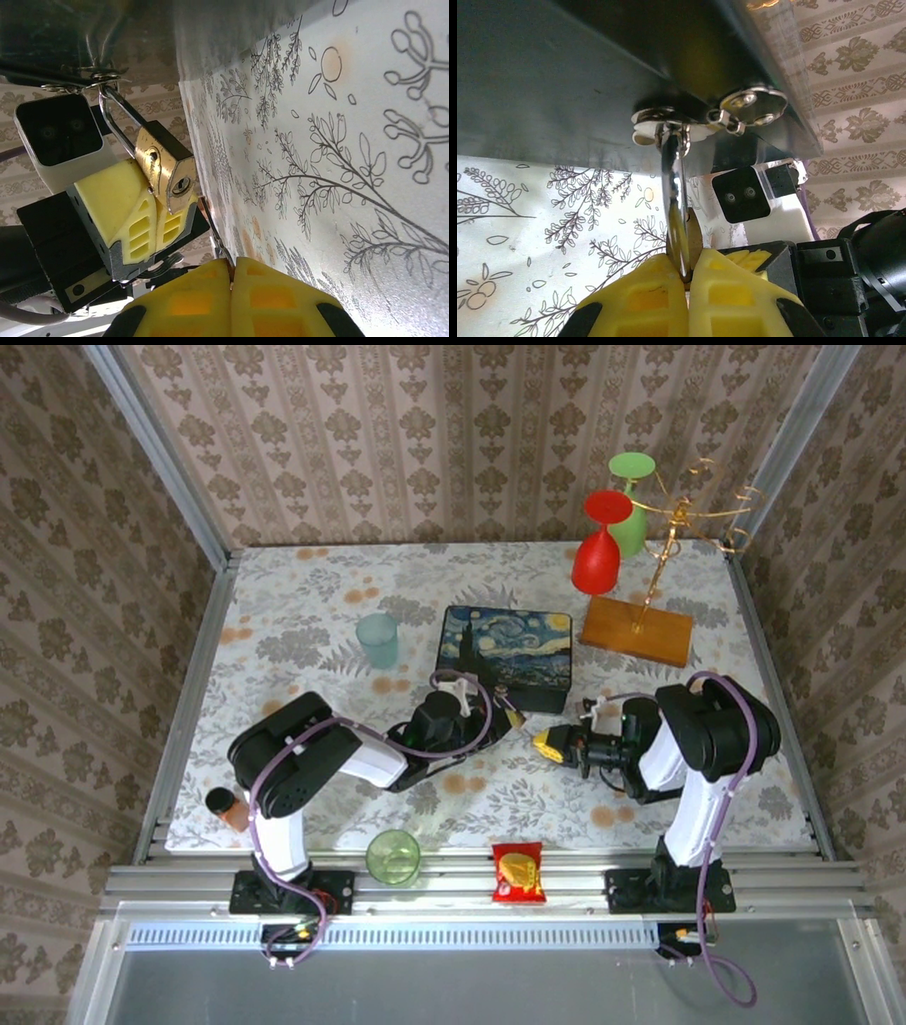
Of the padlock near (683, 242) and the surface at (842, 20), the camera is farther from the surface at (842, 20).
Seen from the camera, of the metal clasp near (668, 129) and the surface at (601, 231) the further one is the surface at (601, 231).
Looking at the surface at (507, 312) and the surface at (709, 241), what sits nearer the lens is the surface at (507, 312).
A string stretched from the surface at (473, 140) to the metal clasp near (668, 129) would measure 6 cm.
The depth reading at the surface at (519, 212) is 10 cm.
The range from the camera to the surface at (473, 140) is 8 cm.
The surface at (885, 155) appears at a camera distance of 51 cm.
